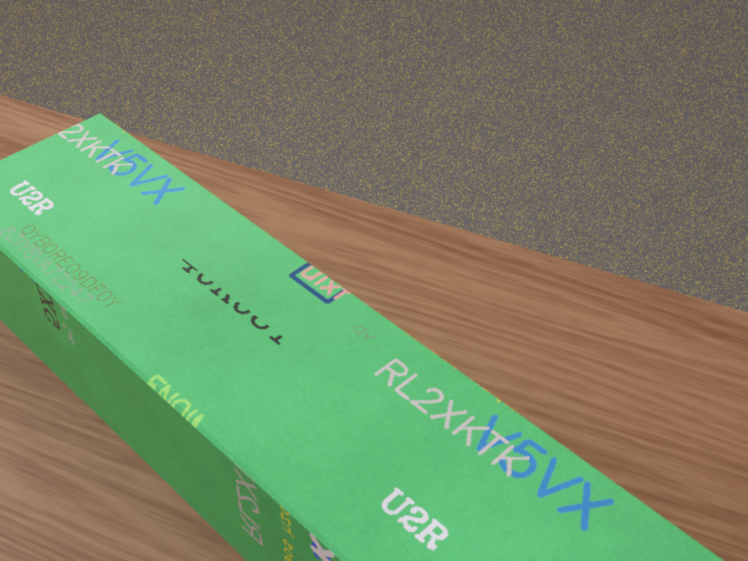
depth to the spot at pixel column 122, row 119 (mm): 1758
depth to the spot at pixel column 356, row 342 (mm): 222
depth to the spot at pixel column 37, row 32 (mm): 1960
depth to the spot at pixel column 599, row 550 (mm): 186
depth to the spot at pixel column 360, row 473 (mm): 197
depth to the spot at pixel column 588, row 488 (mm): 195
